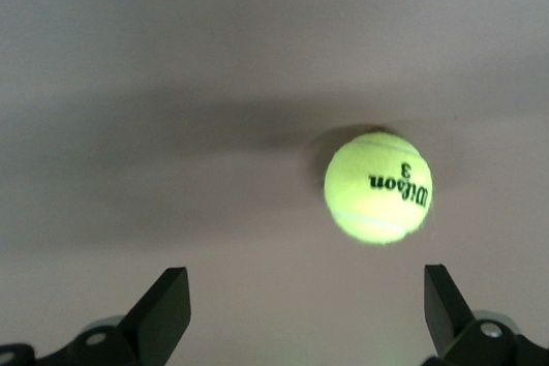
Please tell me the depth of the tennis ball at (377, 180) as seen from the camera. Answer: Somewhere near 22.8 cm.
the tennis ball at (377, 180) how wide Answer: Close to 6.5 cm.
